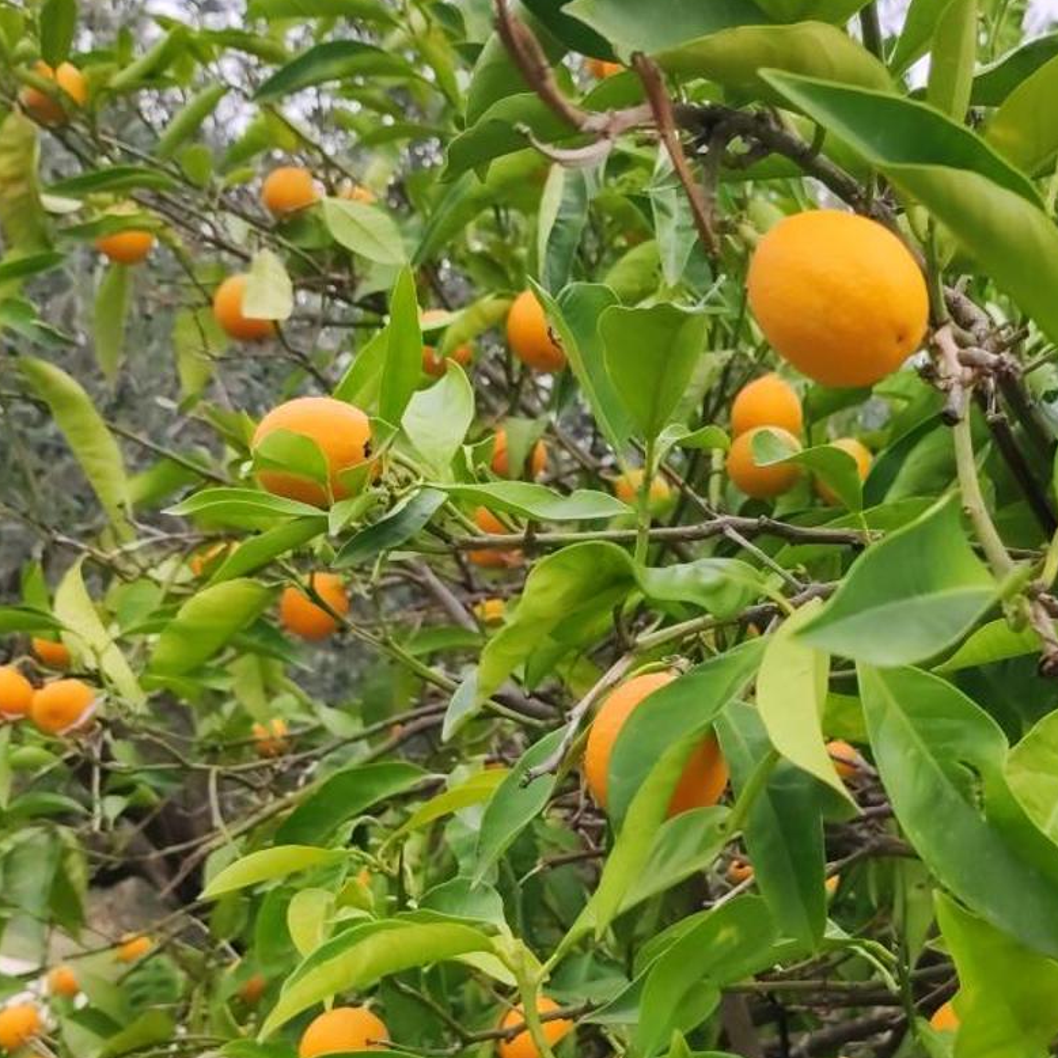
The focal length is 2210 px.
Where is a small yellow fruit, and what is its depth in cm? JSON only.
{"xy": [838, 296], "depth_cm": 69.1}
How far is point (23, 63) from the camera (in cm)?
183.3
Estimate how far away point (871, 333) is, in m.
0.699
